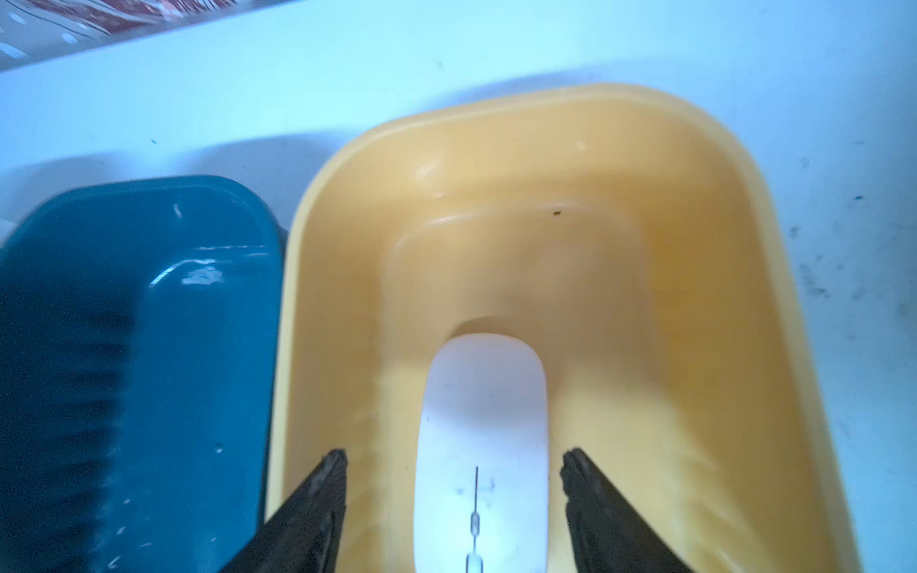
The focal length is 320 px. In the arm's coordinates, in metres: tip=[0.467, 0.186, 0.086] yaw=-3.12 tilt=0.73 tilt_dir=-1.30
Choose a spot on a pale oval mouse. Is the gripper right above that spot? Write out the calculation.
Pale oval mouse: pixel (483, 421)
Going straight down, the gripper lands at: (478, 438)
Gap right in the image ≈ 0.002 m
Gap up in the image ≈ 0.007 m
Image right, in the arm's axes = (cos(yaw), sin(yaw)) = (cos(-3.12), sin(-3.12)) = (-1.000, -0.022)
Image up, in the arm's axes = (-sin(yaw), cos(yaw)) = (0.022, -1.000)
Move = gap right * image right + gap up * image up = 0.002 * (-1.000, -0.022) + 0.007 * (0.022, -1.000) = (-0.002, -0.007) m
Target = tip + move = (0.467, 0.186) + (-0.002, -0.007) = (0.465, 0.179) m
Distance to move = sqrt((-0.002)^2 + (-0.007)^2) = 0.007 m
Lined up (within 0.02 m)? 0.007 < 0.02, so yes
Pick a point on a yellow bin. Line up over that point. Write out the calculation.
Yellow bin: pixel (545, 124)
Going straight down, the gripper lands at: (478, 438)
Gap right in the image ≈ 0.032 m
Gap up in the image ≈ 0.113 m
Image right, in the arm's axes = (cos(yaw), sin(yaw)) = (cos(-3.12), sin(-3.12)) = (-1.000, -0.022)
Image up, in the arm's axes = (-sin(yaw), cos(yaw)) = (0.022, -1.000)
Move = gap right * image right + gap up * image up = 0.032 * (-1.000, -0.022) + 0.113 * (0.022, -1.000) = (-0.030, -0.114) m
Target = tip + move = (0.467, 0.186) + (-0.030, -0.114) = (0.437, 0.072) m
Distance to move = sqrt((-0.030)^2 + (-0.114)^2) = 0.118 m
Lined up before moving (within 0.02 m)? 0.118 >= 0.02, so no
